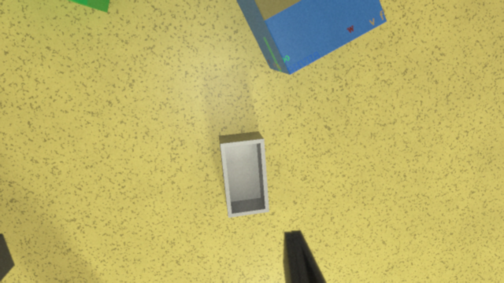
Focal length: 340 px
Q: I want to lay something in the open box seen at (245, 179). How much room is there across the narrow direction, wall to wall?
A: ~3.7 centimetres
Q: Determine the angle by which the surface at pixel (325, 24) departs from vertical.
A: ~90°
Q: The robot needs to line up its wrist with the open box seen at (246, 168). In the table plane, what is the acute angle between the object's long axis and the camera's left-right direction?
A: ~85°
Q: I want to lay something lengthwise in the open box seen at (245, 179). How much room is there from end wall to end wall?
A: ~7.5 centimetres
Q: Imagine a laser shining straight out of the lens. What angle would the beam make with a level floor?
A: ~72°
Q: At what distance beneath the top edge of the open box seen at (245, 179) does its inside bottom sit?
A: ~2.9 centimetres
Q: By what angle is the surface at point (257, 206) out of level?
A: ~89°
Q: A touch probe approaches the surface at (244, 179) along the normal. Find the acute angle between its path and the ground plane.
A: ~90°
